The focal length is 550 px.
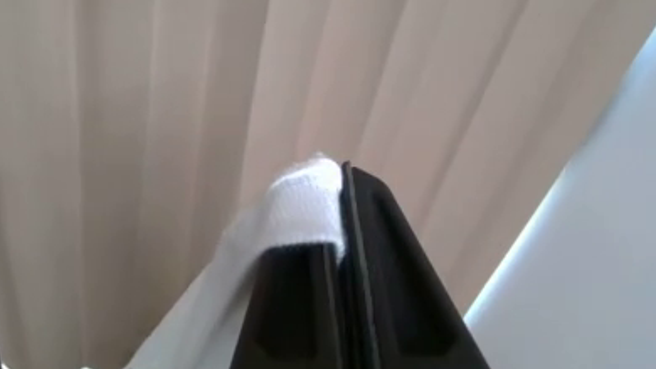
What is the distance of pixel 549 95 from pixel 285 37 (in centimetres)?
46.5

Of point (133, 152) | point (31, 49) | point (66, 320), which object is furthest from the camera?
point (66, 320)

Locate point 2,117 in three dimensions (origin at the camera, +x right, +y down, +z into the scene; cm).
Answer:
(-48.6, -10.1, 79.4)

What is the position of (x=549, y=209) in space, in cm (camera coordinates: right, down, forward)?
(44.3, 5.2, 112.8)

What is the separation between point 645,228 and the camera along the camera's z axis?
3.005 feet

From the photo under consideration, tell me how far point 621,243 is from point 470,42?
1.427 feet

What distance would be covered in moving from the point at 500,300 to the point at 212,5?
0.89 metres

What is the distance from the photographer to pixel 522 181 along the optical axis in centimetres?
107.8

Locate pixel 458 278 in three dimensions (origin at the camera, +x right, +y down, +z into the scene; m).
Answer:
(0.294, 0.214, 1.252)

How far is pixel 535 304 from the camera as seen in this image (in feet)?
3.75

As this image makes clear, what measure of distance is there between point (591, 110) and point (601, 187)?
14.1 centimetres

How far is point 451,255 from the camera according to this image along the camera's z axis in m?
1.19

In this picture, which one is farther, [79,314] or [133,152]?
[79,314]

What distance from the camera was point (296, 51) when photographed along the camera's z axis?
812 mm

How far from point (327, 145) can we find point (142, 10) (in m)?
0.36

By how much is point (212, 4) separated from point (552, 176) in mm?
705

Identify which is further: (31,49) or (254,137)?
(254,137)

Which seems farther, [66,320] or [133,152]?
[66,320]

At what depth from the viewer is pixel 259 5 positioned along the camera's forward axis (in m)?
0.76

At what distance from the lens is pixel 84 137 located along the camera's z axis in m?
0.89

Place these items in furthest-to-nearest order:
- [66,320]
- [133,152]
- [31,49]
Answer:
1. [66,320]
2. [133,152]
3. [31,49]

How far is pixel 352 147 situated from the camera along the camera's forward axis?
943 millimetres

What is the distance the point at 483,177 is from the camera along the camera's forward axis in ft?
3.46
